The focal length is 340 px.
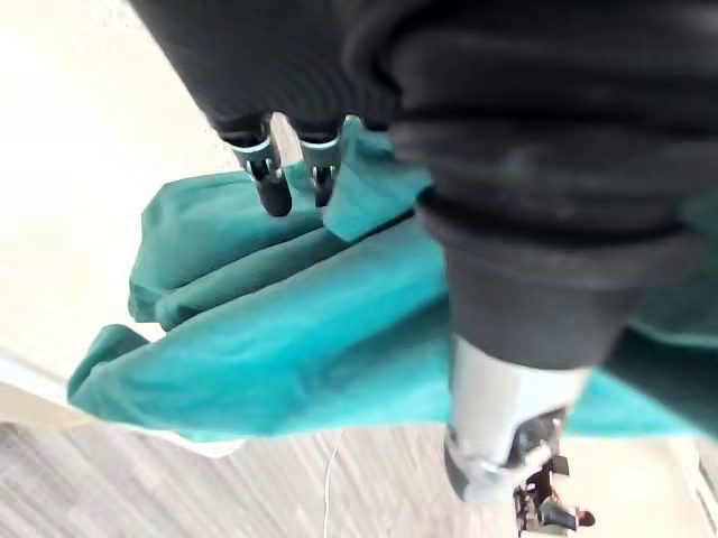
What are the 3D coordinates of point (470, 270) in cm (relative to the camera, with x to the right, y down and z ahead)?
(1.9, -0.2, 6.3)

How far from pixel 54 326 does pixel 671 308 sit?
35.2cm

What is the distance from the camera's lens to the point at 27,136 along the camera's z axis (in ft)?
0.83

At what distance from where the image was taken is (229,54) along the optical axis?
0.212 feet

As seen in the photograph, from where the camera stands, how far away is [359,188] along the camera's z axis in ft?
0.38

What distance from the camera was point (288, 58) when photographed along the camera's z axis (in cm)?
6.3

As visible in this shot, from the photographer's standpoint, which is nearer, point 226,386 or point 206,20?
point 206,20

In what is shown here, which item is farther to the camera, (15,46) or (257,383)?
(15,46)

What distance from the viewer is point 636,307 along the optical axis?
61 mm

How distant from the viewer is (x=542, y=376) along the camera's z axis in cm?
6.9

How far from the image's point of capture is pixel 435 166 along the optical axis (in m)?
0.06

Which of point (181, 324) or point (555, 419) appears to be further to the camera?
point (181, 324)

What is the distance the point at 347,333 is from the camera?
117 millimetres

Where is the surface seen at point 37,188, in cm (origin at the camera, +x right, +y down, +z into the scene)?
(-25.0, -6.8, 25.7)

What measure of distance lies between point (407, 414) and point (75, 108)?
360 millimetres

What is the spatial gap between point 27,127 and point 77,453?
61.9 centimetres

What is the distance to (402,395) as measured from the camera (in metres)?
0.12

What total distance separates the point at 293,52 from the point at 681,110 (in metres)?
0.06

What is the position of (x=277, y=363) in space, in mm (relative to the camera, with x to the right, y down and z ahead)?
(-33, 31, 123)

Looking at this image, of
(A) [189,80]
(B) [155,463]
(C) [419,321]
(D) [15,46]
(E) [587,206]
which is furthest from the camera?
(B) [155,463]

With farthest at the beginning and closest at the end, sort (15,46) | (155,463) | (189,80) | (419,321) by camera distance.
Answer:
(155,463)
(15,46)
(419,321)
(189,80)

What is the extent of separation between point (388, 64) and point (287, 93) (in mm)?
27

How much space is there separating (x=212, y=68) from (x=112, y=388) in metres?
0.12
